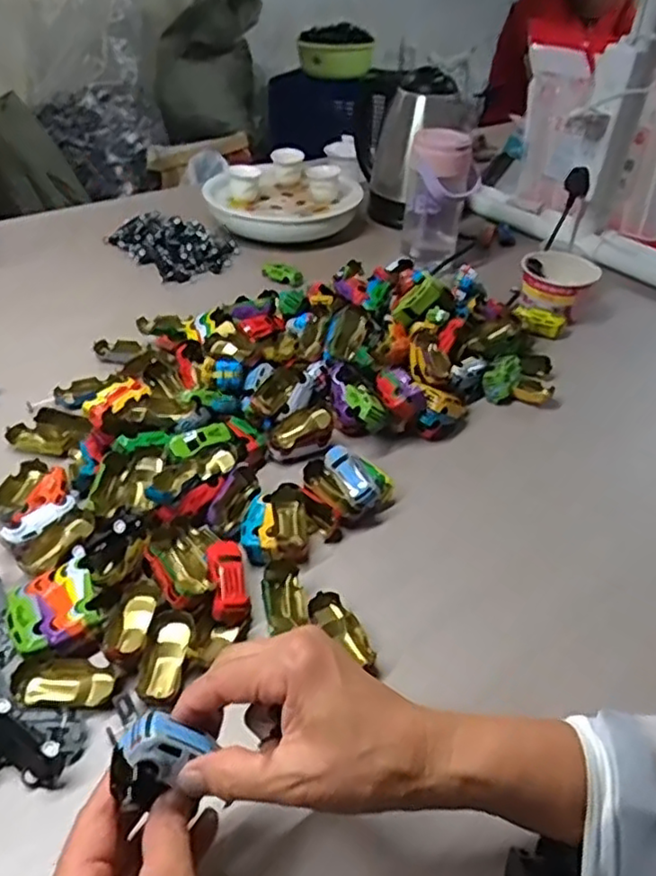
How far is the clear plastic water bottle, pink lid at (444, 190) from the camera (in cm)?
91.1
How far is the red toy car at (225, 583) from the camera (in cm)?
49.7
